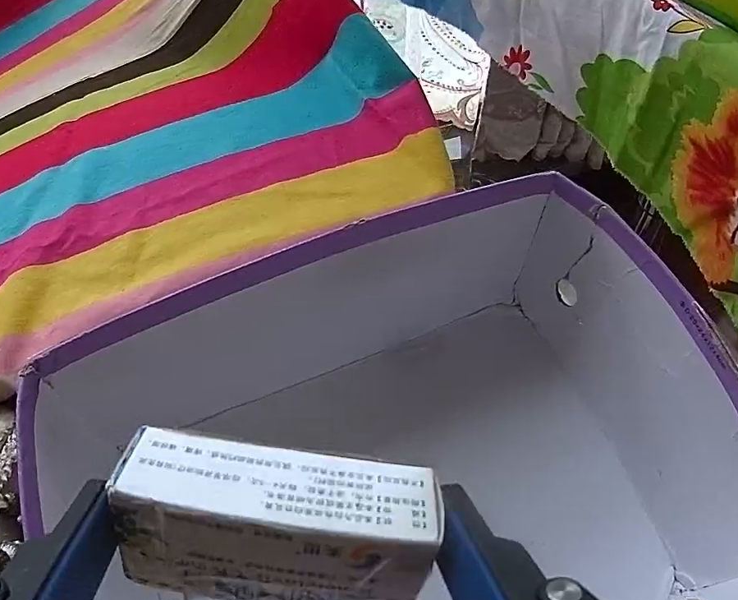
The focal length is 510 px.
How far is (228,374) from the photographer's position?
0.270 m

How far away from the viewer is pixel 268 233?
0.252m

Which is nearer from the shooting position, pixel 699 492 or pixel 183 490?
pixel 183 490

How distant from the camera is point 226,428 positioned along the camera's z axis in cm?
29.2

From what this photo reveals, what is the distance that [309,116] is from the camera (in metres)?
0.319

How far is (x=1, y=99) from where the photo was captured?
0.400 m

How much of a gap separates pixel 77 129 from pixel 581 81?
402 millimetres

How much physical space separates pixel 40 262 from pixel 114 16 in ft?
1.215

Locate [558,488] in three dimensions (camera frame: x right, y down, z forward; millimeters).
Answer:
(118, 108, 274)

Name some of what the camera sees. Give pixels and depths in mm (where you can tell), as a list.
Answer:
- carton (433, 367): 322 mm
- cartoon-cloth table (720, 129)
- white medicine box (277, 523): 89 mm

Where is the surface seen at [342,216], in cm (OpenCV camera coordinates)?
(-1.3, -4.3, 26.0)

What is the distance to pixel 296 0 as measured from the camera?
332 mm

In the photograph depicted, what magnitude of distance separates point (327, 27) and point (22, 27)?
0.449 m

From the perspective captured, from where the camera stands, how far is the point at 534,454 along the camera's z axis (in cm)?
28.7

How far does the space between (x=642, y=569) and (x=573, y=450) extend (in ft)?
0.292

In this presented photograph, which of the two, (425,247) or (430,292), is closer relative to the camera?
(425,247)

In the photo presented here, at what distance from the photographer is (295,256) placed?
0.232m

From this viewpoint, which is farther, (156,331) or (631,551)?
(631,551)
